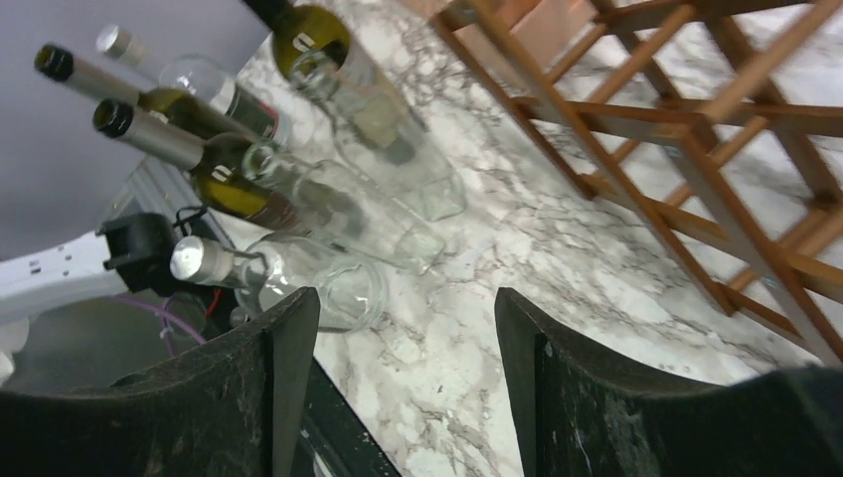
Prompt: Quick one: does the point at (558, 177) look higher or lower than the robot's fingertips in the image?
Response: higher

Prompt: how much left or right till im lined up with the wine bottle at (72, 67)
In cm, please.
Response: left: 28 cm

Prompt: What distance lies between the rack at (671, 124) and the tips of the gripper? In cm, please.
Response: about 16 cm

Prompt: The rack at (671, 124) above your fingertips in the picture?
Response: yes

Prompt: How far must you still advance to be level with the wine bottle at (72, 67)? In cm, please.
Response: about 25 cm

